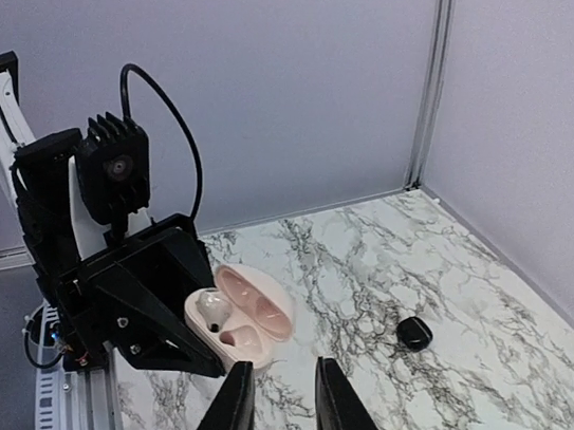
Q1. From the lid located at x=253, y=288, in which camera directions and by how much does the pale earbud located at x=215, y=306 lie? Left/right, up/down, forward/back please. [cm]
A1. Left: 1.8cm, down: 0.9cm and forward: 0.0cm

Q2. State whether the gripper appears to the left or right of the charging case located at x=260, y=322 in the photo.
[A] right
[B] left
A2. [A] right

